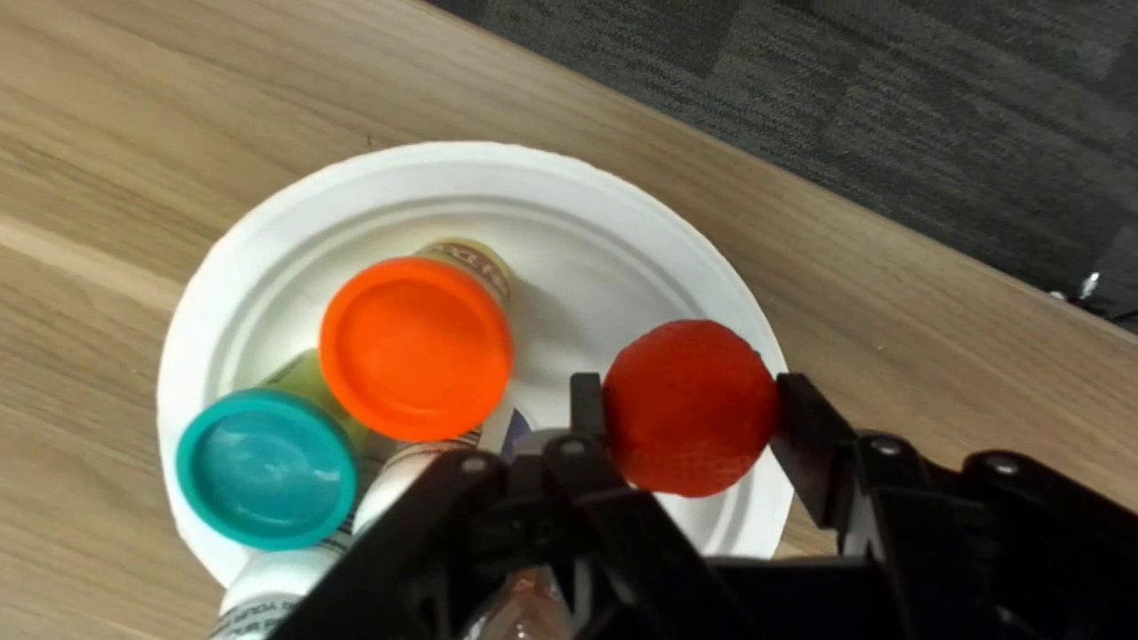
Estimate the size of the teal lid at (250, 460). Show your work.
True size ≈ 4.9 cm
Edges: (188, 429), (349, 509)
Size in pixels = √((349 − 188)² + (509 − 429)²) = 180 px
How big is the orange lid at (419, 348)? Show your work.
True size ≈ 5.0 cm
Edges: (319, 348), (512, 348)
Size in pixels = 512 − 319 = 193 px
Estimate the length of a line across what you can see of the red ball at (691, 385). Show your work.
True size ≈ 4.2 cm
Edges: (691, 320), (691, 496)
Size in pixels = 496 − 320 = 176 px
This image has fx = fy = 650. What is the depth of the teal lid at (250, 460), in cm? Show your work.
Depth = focal length × true size / size in pixels = 650 × 4.9 / 180 = 17.7 cm
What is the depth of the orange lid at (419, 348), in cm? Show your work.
Depth = focal length × true size / size in pixels = 650 × 5.0 / 193 = 16.8 cm
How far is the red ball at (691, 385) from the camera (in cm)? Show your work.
Depth = focal length × true size / size in pixels = 650 × 4.2 / 176 = 15.5 cm
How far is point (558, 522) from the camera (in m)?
0.117
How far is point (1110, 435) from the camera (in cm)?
23.1
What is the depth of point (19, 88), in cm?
20.7
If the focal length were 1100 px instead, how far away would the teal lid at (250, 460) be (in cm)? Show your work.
Depth = focal length × true size / size in pixels = 1100 × 4.9 / 180 = 29.9 cm
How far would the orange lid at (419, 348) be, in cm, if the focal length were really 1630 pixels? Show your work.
Depth = focal length × true size / size in pixels = 1630 × 5.0 / 193 = 42.2 cm
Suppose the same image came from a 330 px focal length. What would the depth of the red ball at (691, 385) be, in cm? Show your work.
Depth = focal length × true size / size in pixels = 330 × 4.2 / 176 = 7.9 cm
